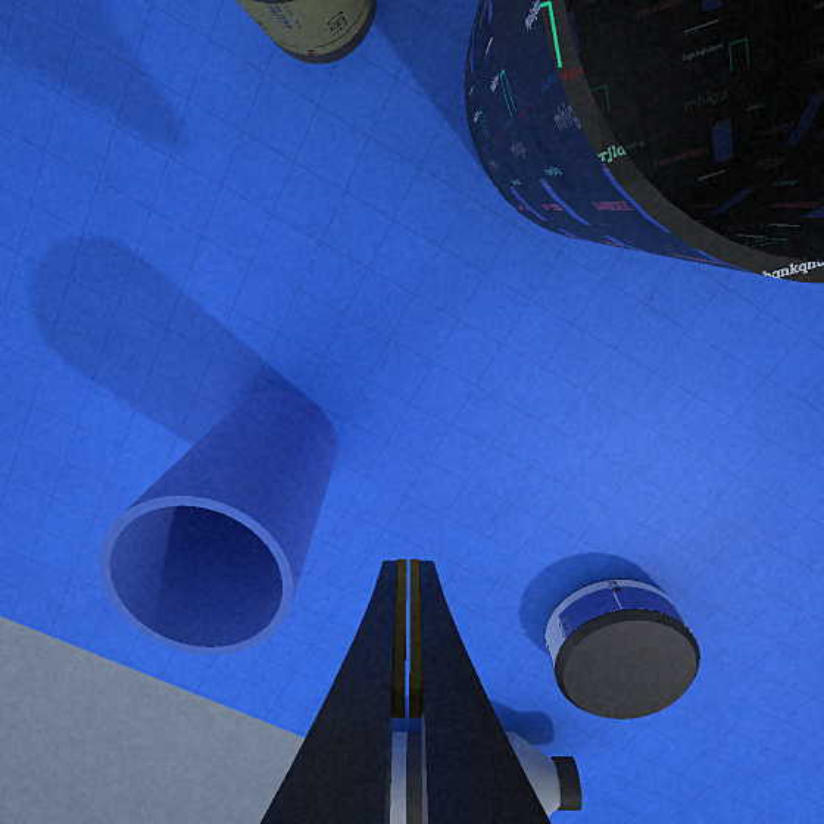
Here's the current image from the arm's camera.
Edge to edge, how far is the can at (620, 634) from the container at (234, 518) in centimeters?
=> 17 cm
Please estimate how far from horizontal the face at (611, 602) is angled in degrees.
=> 90 degrees
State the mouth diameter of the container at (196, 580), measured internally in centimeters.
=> 6 cm
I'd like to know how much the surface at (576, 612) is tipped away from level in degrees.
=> 90 degrees
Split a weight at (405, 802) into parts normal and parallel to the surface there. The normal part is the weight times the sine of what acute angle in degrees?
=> 53 degrees
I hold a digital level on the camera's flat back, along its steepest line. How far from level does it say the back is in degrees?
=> 21 degrees
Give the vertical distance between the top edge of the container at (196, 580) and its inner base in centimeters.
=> 11 cm
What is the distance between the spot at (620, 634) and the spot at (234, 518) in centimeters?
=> 23 cm
